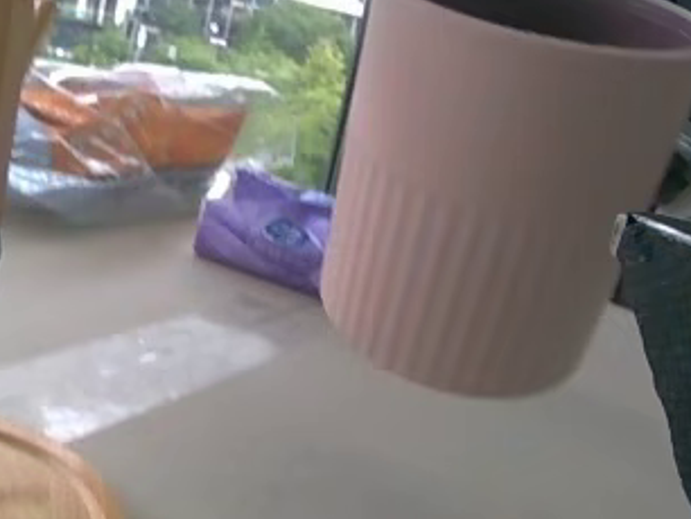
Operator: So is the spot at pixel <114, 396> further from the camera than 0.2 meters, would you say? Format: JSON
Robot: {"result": true}
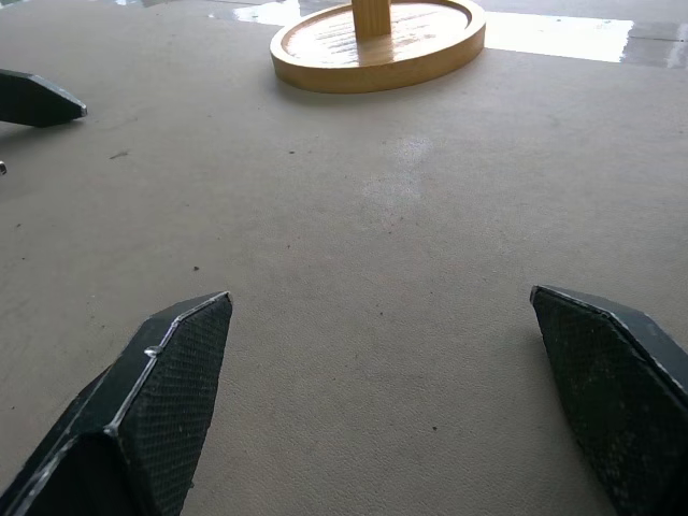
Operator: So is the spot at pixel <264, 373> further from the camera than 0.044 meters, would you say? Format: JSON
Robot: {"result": true}
